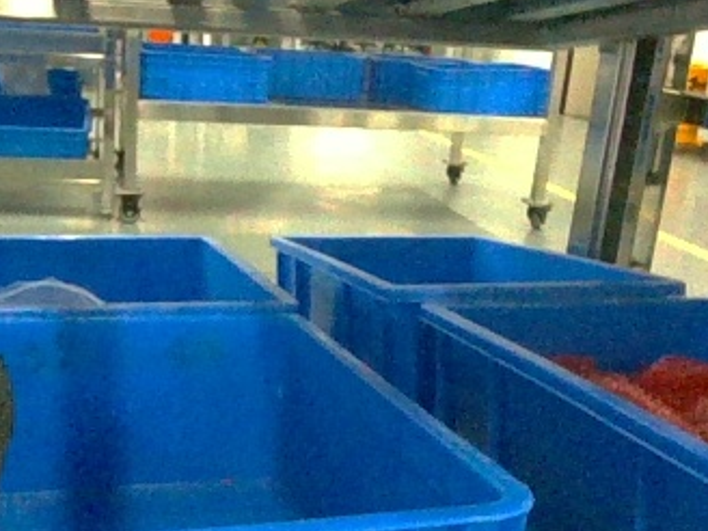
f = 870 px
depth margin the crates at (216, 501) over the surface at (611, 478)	16.0 cm.
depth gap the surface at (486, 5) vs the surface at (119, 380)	44.8 cm.
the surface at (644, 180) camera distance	118.1 cm.
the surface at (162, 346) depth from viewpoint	74.1 cm.
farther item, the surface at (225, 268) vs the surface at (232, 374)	The surface at (225, 268).
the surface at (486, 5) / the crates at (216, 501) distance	77.3 cm.
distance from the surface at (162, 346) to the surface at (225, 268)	29.4 cm.
